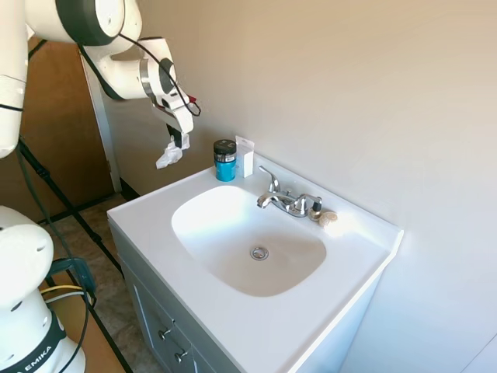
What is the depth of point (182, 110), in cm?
87.3
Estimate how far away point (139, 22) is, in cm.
56.6
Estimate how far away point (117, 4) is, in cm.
39.6
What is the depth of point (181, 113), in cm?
87.1
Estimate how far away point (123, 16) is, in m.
0.520
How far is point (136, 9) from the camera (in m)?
0.547
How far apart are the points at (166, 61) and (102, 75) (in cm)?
16.0
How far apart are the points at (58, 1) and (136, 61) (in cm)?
42.2
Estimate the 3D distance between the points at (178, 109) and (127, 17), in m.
0.346
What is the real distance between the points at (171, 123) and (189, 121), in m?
0.077
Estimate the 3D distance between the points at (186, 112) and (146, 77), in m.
0.161
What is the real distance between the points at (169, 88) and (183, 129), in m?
0.136
